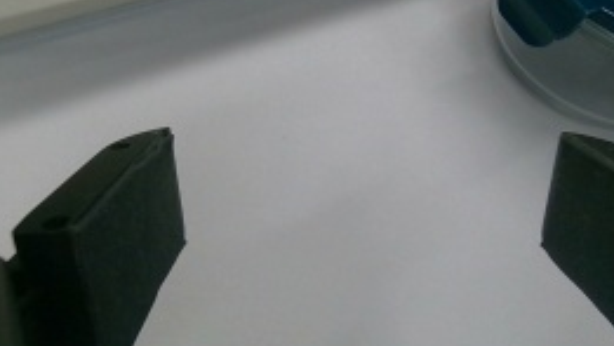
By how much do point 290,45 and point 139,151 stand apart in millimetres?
177

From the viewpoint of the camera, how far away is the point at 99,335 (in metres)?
0.076

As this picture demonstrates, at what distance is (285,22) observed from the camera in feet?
0.878

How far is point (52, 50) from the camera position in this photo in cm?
23.6

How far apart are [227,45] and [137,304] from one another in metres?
0.185

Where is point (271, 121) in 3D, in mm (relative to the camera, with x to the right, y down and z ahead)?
(-16, -23, 231)

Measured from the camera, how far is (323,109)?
0.786 feet

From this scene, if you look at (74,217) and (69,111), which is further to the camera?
(69,111)

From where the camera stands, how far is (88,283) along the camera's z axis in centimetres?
7.3

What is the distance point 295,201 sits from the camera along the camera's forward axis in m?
0.211

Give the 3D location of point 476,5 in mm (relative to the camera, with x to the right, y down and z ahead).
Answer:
(100, -99, 297)

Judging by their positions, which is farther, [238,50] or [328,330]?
[238,50]

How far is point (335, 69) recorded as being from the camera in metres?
0.254

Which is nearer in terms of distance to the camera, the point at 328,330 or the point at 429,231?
the point at 328,330

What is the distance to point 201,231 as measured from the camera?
0.199m

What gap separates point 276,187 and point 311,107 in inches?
1.85

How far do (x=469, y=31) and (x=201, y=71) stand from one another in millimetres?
150

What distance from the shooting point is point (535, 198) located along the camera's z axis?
228mm

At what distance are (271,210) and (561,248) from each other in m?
0.125

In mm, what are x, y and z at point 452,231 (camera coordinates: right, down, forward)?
(62, 25, 213)

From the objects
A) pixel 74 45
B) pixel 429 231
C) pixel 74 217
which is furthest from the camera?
pixel 74 45

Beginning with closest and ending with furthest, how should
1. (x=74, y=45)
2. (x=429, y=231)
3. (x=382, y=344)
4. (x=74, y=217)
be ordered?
(x=74, y=217), (x=382, y=344), (x=429, y=231), (x=74, y=45)

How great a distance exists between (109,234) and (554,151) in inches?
8.83
